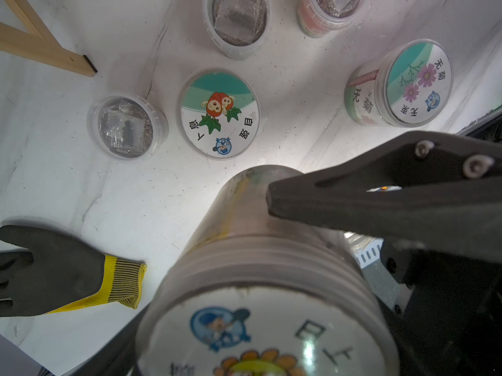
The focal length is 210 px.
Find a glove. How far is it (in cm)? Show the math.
Pixel: (59, 277)
Edges: (56, 232), (59, 311)
Apparent span = √((59 − 56)² + (311 − 232)²) = 79 px
Actual span ≈ 11.8 cm
Depth = focal length × actual span ÷ apparent span = 210 × 11.8 ÷ 79 = 31.4 cm
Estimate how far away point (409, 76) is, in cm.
22.4
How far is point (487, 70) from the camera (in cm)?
32.7
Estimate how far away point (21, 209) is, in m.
0.286
